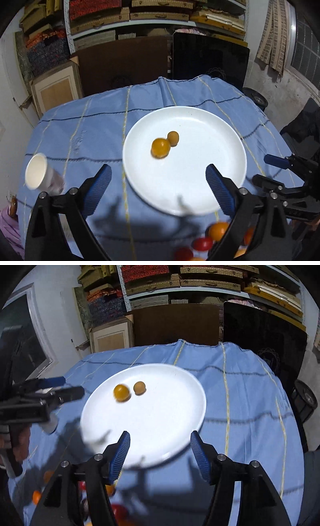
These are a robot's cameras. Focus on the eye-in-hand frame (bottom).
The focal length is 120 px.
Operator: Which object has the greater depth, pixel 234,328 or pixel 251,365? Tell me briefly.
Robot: My answer is pixel 234,328.
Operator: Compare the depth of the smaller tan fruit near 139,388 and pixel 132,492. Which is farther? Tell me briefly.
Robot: The smaller tan fruit near 139,388 is more distant.
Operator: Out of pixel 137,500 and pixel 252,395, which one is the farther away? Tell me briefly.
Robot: Pixel 252,395 is more distant.
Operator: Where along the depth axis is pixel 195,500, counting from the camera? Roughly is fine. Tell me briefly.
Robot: Depth: 13 cm.
